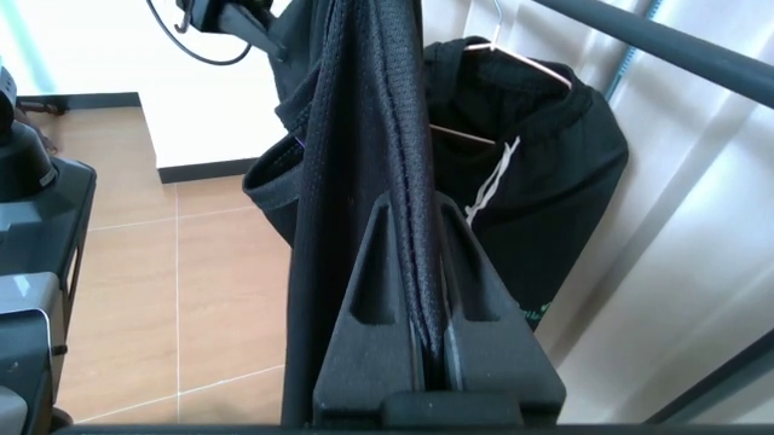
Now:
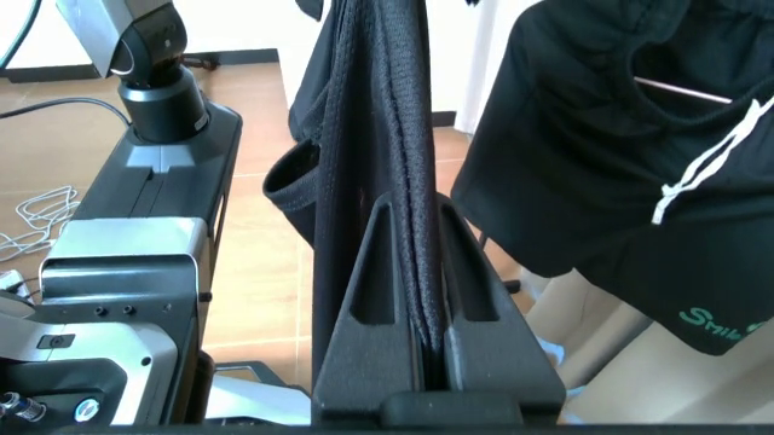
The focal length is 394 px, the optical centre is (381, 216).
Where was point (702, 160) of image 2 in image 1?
[485, 186]
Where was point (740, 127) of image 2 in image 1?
[501, 162]
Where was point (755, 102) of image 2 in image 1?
[506, 144]
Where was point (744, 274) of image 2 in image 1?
[530, 268]
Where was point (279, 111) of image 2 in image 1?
[143, 158]
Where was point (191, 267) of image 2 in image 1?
[41, 321]
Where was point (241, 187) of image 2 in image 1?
[97, 243]
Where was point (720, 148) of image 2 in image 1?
[493, 177]
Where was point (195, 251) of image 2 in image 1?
[45, 305]
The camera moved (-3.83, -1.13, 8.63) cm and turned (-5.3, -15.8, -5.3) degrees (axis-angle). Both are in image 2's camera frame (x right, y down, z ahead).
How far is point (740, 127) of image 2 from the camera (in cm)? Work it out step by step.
Same point in image 1: (501, 162)
Lens distortion: too large to triangulate
Estimated depth ≈ 37.5 cm
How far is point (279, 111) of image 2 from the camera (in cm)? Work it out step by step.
Same point in image 1: (143, 158)
Lens distortion: small
Without the rotation = (143, 158) rotated by (5.3, 15.8, 5.3) degrees = (277, 114)
Parallax in y = 114 - 111 = 3 px, too small to triangulate
Estimated depth ≈ 201.5 cm
